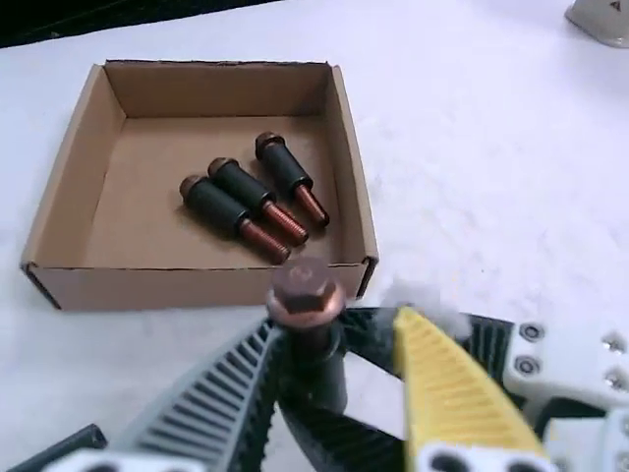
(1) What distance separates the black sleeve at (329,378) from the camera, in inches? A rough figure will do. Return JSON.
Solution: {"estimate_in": 5}
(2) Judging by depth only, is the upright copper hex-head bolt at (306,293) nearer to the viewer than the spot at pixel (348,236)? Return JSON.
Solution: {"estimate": true}
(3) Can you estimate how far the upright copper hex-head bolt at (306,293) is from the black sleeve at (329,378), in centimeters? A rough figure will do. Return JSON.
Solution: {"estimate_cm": 3}
